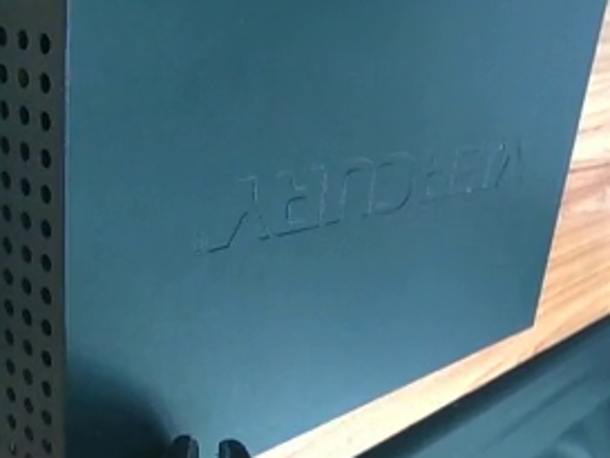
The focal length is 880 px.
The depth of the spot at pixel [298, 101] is 15 cm.
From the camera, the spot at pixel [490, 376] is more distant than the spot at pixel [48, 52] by 19 cm.
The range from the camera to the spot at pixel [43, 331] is 12 cm.
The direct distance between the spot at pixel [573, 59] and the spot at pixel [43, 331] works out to 15 cm.
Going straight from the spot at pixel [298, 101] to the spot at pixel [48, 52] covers 5 cm.
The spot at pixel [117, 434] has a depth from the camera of 13 cm.
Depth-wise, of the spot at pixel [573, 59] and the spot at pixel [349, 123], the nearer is the spot at pixel [349, 123].
